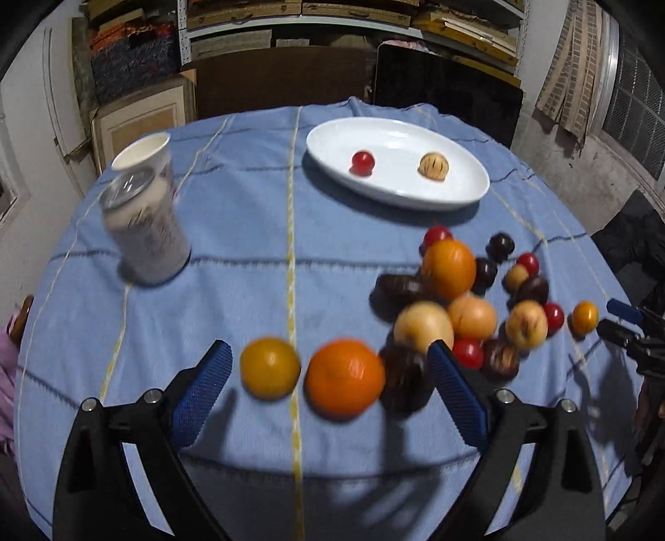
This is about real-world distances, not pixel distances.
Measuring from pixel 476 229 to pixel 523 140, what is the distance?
165.3 cm

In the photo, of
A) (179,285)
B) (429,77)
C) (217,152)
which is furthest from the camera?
(429,77)

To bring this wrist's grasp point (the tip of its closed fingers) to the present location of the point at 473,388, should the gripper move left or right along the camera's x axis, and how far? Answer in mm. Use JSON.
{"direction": "right", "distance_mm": 50}

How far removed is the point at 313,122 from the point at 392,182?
25.0 centimetres

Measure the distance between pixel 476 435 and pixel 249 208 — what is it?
0.881 ft

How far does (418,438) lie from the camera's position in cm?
13.4

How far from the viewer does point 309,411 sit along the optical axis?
14.5cm

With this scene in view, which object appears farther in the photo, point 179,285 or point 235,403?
point 179,285

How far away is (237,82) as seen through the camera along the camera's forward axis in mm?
893

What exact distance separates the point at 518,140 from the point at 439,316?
185.2 centimetres

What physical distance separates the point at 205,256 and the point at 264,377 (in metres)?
0.14

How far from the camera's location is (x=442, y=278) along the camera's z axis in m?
0.18

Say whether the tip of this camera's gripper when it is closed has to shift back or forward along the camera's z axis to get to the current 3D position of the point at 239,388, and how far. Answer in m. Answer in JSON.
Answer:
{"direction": "forward", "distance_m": 0.019}

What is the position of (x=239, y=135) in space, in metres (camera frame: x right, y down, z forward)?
(-0.161, -0.251, 0.394)

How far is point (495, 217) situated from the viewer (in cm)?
28.5

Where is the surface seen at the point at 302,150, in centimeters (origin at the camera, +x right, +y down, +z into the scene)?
(-4.0, -18.7, 35.2)

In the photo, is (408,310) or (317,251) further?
(317,251)

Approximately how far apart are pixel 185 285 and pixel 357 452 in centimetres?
18.6

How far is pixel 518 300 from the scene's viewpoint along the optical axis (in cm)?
18.4

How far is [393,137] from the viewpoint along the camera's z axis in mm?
380

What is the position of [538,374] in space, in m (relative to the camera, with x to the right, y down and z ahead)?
(0.186, 0.089, 0.156)

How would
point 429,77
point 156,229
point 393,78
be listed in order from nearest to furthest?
point 156,229 < point 429,77 < point 393,78

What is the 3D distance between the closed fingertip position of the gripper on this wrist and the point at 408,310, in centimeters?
6.0

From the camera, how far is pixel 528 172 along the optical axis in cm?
37.8

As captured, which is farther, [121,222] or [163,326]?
[163,326]

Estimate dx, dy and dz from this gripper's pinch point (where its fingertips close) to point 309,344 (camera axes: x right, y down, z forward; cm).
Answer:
(-1.3, 1.4, 4.3)

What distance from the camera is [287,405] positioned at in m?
0.15
